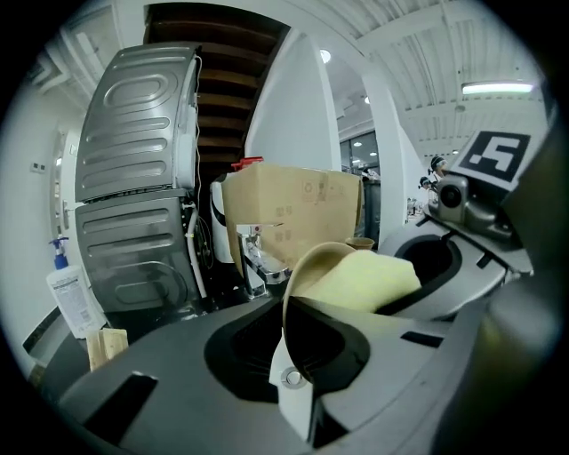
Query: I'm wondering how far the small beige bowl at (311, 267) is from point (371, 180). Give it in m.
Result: 1.617
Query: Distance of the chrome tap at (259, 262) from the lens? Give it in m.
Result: 0.219
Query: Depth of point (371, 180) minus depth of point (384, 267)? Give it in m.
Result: 1.244
